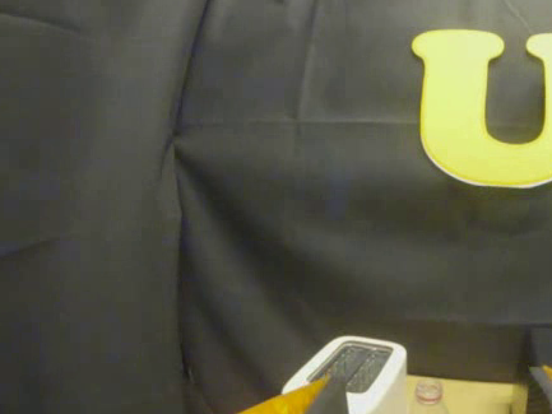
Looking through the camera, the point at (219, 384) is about 95 cm away.
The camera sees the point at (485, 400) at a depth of 61 cm.
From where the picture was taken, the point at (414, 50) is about 68 cm away.
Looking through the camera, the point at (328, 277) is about 79 cm away.
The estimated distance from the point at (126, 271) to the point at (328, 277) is 40 cm.
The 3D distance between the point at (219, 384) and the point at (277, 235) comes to 48 cm.
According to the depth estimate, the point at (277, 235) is 83 cm from the camera.
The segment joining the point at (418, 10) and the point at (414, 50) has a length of 10 cm.
